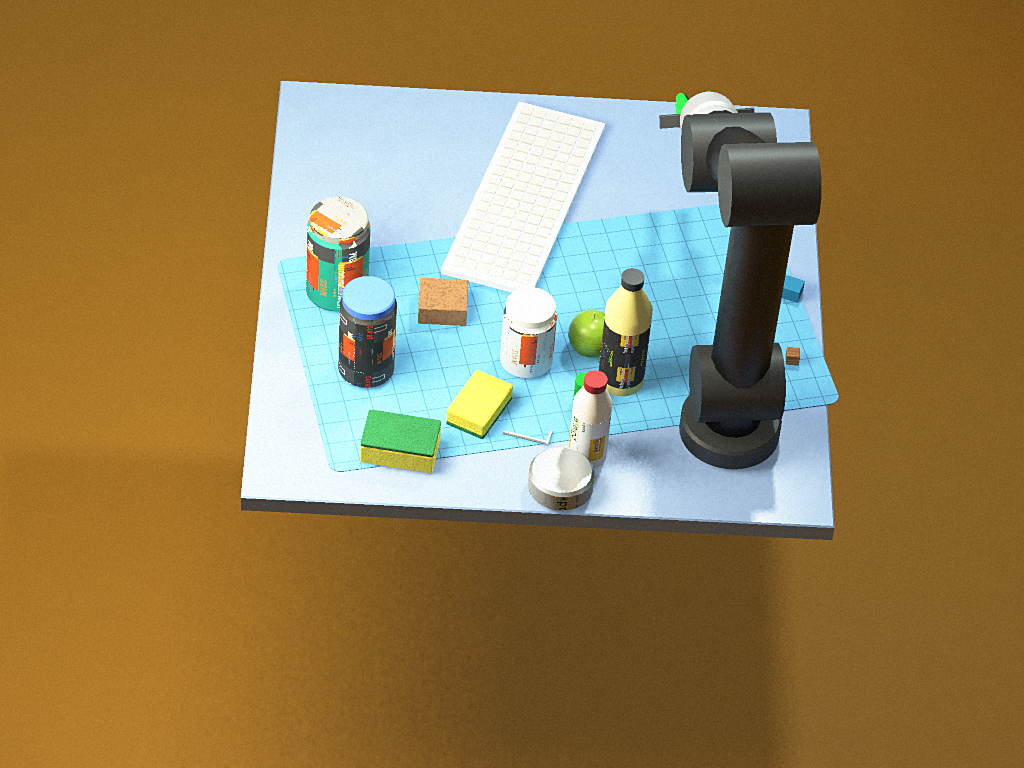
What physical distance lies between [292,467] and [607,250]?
590mm

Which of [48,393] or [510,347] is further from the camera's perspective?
[48,393]

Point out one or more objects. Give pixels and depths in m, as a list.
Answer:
- cube [792,356]: 4.535 m
- jar [528,332]: 4.433 m

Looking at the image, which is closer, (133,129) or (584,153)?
(584,153)

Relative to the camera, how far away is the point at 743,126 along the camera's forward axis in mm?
4339

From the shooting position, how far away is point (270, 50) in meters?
6.022

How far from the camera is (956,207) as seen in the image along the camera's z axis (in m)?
5.849

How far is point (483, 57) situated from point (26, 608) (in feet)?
4.799

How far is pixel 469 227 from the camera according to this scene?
466.7 cm

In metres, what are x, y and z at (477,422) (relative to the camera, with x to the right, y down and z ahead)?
(-0.045, 0.050, 4.408)

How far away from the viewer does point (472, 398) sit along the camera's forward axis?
4.435 m

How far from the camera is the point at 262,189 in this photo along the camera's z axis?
5782mm

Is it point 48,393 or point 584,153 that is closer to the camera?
point 584,153

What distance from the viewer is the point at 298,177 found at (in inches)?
186.62

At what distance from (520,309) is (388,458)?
266 mm

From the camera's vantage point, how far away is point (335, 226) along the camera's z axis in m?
4.472

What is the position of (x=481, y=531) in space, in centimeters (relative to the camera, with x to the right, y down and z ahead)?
(-4.8, 23.1, 529.5)

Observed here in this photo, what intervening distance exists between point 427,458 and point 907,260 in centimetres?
163.0
